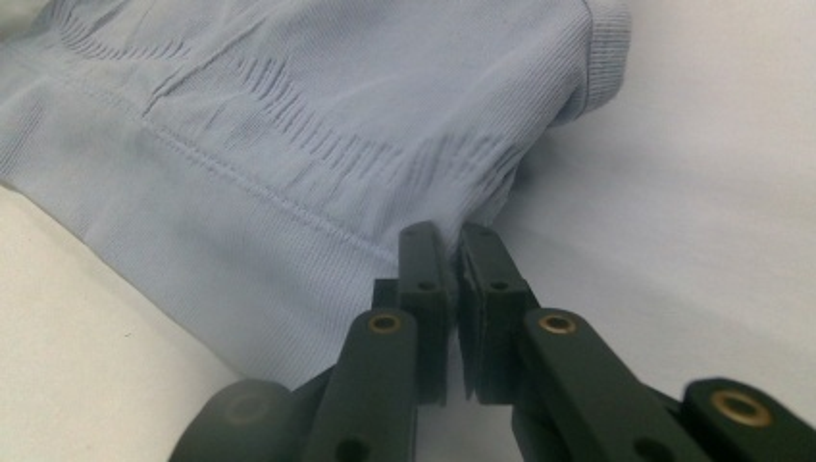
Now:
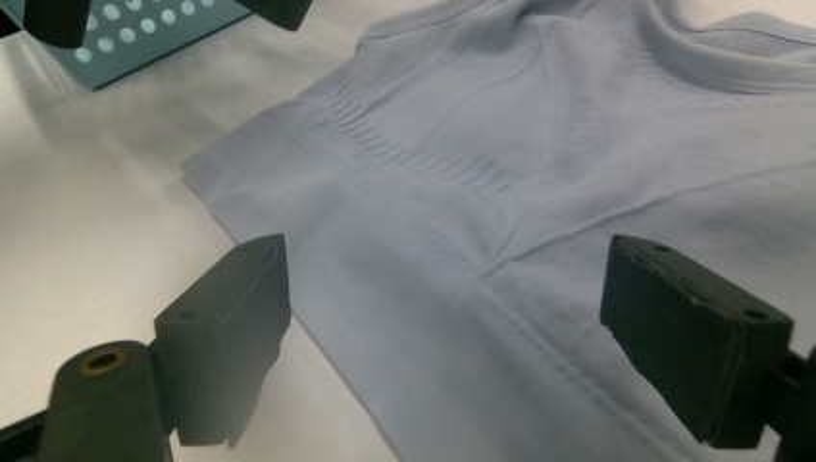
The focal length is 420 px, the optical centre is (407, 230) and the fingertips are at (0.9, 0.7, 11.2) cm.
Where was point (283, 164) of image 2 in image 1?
[11, 87]
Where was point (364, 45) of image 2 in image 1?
out of view
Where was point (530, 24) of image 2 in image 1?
out of view
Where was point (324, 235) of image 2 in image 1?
[46, 131]
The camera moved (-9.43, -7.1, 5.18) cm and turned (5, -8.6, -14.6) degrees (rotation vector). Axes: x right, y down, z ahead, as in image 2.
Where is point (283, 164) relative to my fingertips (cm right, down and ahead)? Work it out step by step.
Match in image 1: (11, 87)
Lens distortion: small
With the camera's turn undone = (11, 87) rotated by (-5, 8.6, 14.6) degrees = (161, 65)
Shift in x = 161 - 283 = -122 px
Pixels from centre = 161 - 407 = -246 px
Depth = (focal length × move right - pixels from centre × move ahead) / shift = (420 × (-9.43) - (-246) × 5.18) / (-122) = (-3960.6 - (-1274.28)) / (-122) = -2686.32 / (-122) = 22.0 cm
Right of the camera = (x - centre x) × depth / focal length = (283 - 407) × 22.0 / 420 = -6.5 cm
Down from the camera = (y - centre y) × depth / focal length = (164 - 230) × 22.0 / 420 = -3.5 cm
From the fingertips = (right, down, depth) - fingertips = (-6.5, -3.5, 22.0) - (0.9, 0.7, 11.2) = (-7.4, -4.2, 10.8) cm
If I closed now, would that point be between the fingertips? no
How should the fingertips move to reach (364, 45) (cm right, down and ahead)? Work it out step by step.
Match in image 1: out of view, so can't triangulate
Depth by eye ≈ 26.2 cm
Right of the camera = (x - centre x) × depth / focal length = (364 - 407) × 26.2 / 420 = -2.7 cm
Down from the camera = (y - centre y) × depth / focal length = (45 - 230) × 26.2 / 420 = -11.5 cm
From the fingertips = (right, down, depth) - fingertips = (-2.7, -11.5, 26.2) - (0.9, 0.7, 11.2) = (-3.6, -12.2, 15.0) cm
If I closed now, would that point be between the fingertips? no
